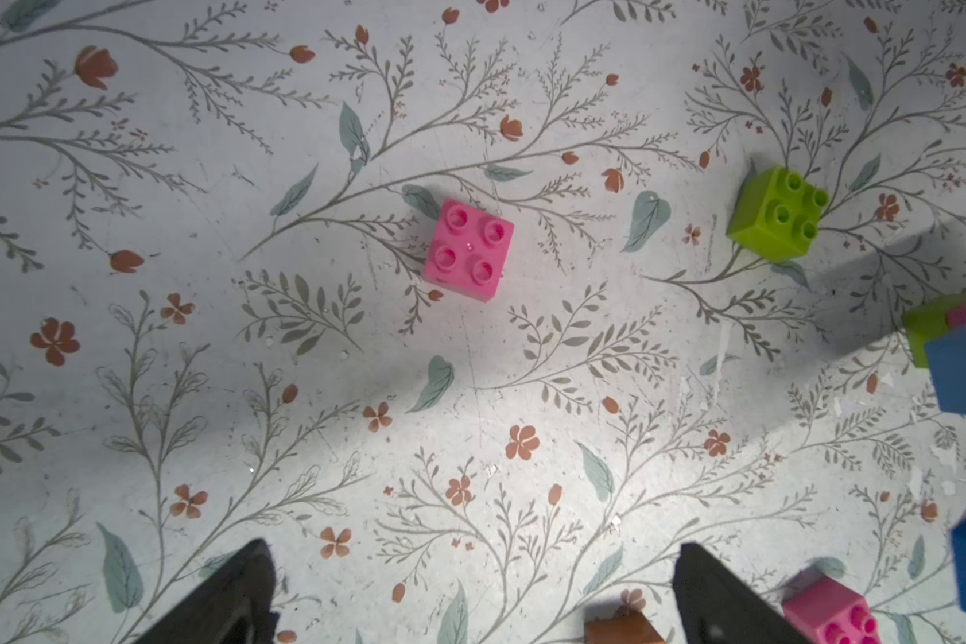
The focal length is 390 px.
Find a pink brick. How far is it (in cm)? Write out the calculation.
Position in the image: (469, 249)
Edge pixels: (456, 291), (480, 211)
Apparent size = √((480 - 456)² + (291 - 211)²) = 84 px
Actual size ≈ 3.3 cm
Depth = focal length × actual size / apparent size = 390 × 3.3 / 84 = 15.3 cm
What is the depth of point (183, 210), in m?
0.163
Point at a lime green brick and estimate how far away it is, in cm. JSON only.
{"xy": [779, 206], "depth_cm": 18.3}
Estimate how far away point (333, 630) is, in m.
0.171
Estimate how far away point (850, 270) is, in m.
0.216
